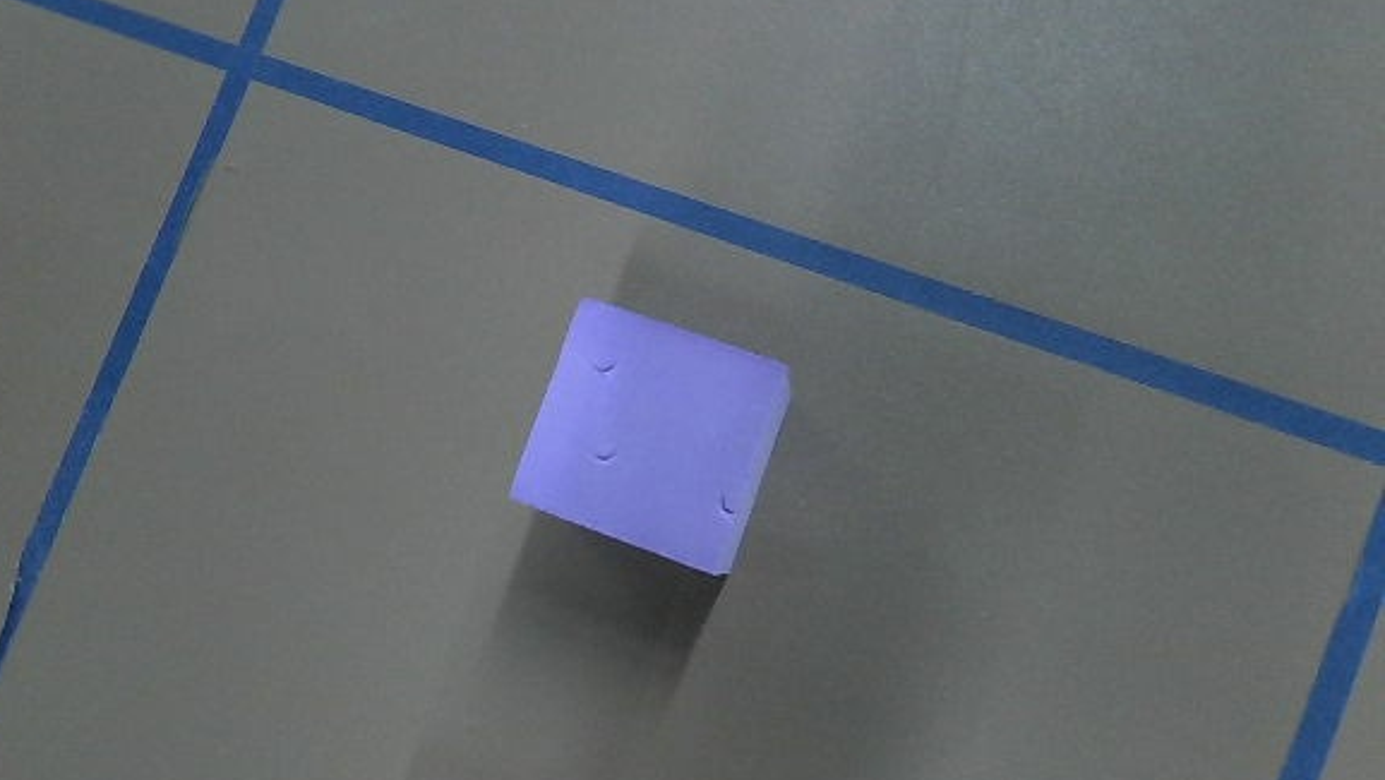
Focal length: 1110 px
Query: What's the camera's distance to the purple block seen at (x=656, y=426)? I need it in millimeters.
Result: 301
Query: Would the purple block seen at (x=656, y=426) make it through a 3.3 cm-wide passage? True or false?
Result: False
